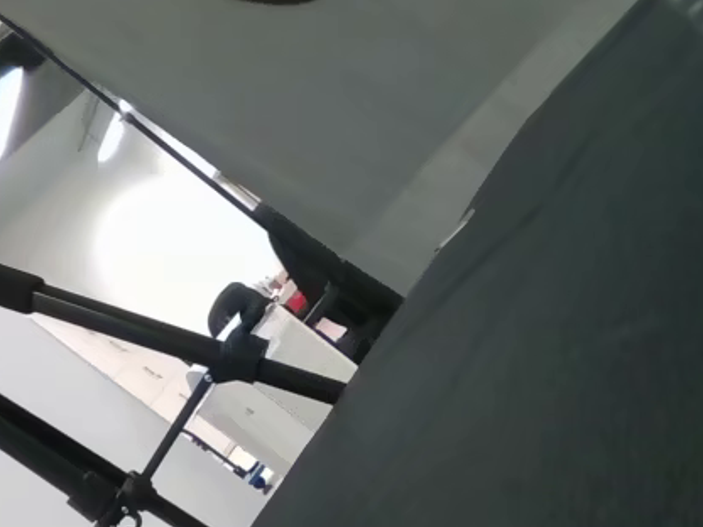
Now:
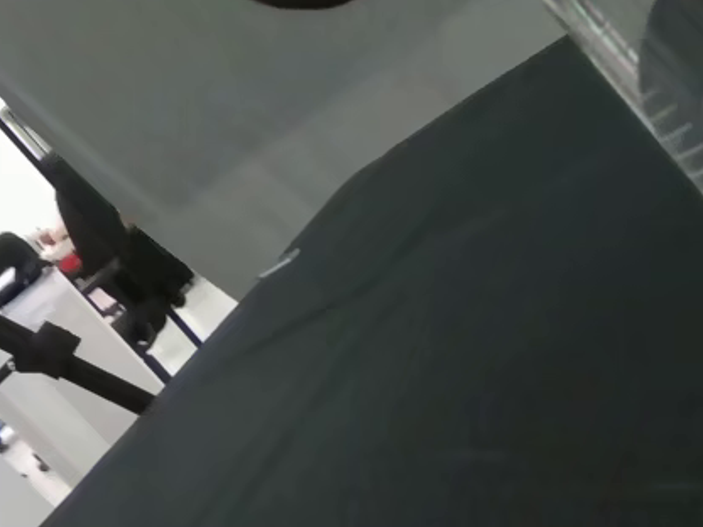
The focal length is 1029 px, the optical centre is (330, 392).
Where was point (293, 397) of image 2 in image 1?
[463, 341]
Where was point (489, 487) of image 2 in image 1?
[648, 359]
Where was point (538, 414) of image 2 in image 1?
[701, 268]
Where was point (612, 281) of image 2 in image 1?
out of view
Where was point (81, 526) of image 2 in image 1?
[283, 515]
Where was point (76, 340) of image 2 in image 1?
[265, 342]
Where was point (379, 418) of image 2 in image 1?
[541, 330]
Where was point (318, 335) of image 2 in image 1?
[488, 276]
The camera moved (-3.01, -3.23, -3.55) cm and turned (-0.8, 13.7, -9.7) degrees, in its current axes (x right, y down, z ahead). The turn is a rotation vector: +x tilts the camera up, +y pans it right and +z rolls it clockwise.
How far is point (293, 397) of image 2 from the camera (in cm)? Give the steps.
Match in image 1: (463, 341)
Lens distortion: small
Without the rotation = (463, 341) rotated by (0.8, -13.7, 9.7) degrees = (225, 329)
Shift in x = 225 - 293 = -68 px
Pixels from centre = 225 - 330 = -105 px
Depth = (focal length × move right - pixels from centre × move ahead) / shift = (1029 × (-3.01) - (-105) × (-3.55)) / (-68) = (-3097.29 - 372.75) / (-68) = -3470.04 / (-68) = 51.0 cm
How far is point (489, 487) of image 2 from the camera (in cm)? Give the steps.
Match in image 1: (648, 359)
Lens distortion: small
Without the rotation = (648, 359) rotated by (0.8, -13.7, 9.7) degrees = (396, 378)
Shift in y = 378 - 487 = -109 px
Pixels from centre = 378 - 392 = -14 px
Depth = (focal length × move down - pixels from centre × move ahead) / shift = (1029 × (-3.23) - (-14) × (-3.55)) / (-109) = (-3323.67 - 49.7) / (-109) = -3373.37 / (-109) = 30.9 cm
